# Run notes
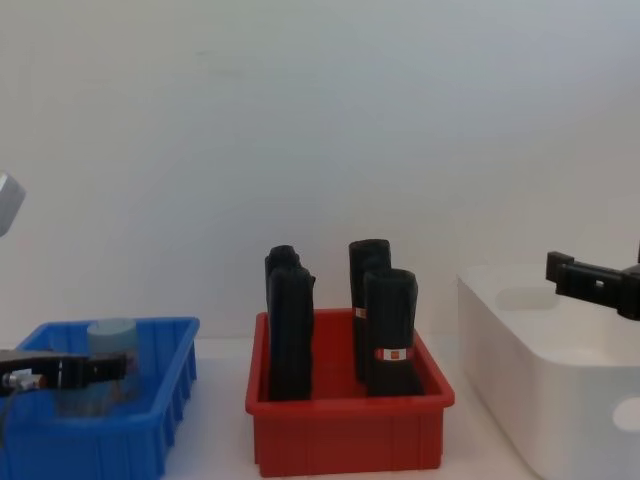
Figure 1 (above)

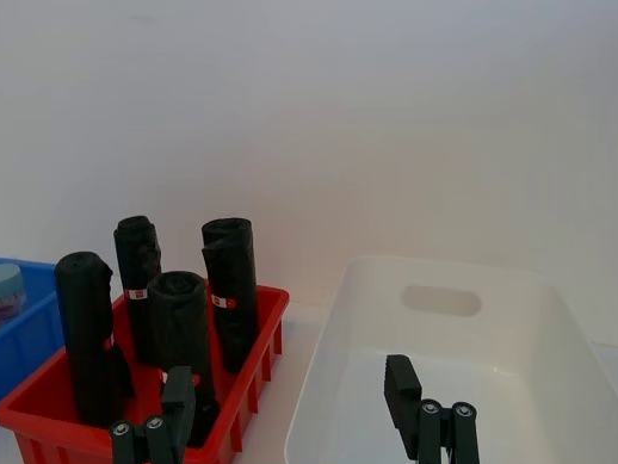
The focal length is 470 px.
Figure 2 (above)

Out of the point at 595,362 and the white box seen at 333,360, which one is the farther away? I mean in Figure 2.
the white box seen at 333,360
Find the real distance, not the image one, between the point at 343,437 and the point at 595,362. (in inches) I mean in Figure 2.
8.1 in
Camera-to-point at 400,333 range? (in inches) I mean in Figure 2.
20.1 in
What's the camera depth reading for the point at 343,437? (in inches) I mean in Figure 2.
16.3 in
